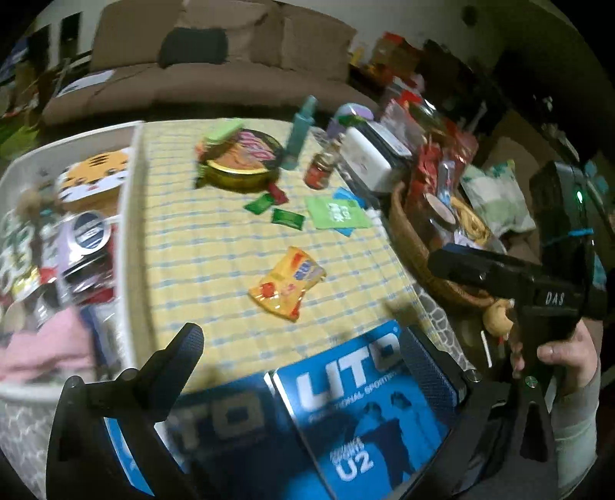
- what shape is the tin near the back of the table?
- It's round, like a short, wide cylinder.
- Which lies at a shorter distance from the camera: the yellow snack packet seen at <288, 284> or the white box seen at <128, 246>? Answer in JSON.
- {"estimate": "white box"}
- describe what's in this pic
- A black two-jawed gripper, with a hand at its right side, is over a table with a yellow checked cloth, a snack packet, a round tin, a white bin of odds and ends and a full wicker basket, with a brown sofa behind.
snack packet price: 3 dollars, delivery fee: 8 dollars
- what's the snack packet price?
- 3 dollars
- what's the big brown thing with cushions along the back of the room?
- a sofa
